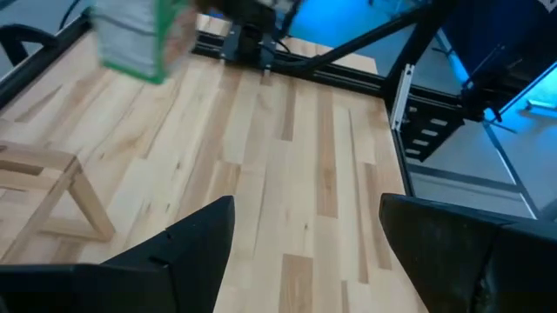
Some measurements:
Query: Need depth of pixel (396, 215) from the camera. Measure in cm. Round it.
Result: 9
Query: Could you tell me how far apart pixel (431, 143) and pixel (35, 172) really are? Measure in cm. Round it.
Result: 91
Query: Estimate how far pixel (50, 216) lies from pixel (426, 208) in the physical scene. Measure in cm. Round it.
Result: 46
Query: From this vantage point, how far off is pixel (431, 143)? Measure in cm. Round it.
Result: 85
Query: Is pixel (127, 25) farther from the camera than pixel (426, 208), or is it the other way around?
Result: pixel (127, 25)
Query: How far away from the viewer does pixel (50, 216) sit? Measure in cm. Round it.
Result: 37
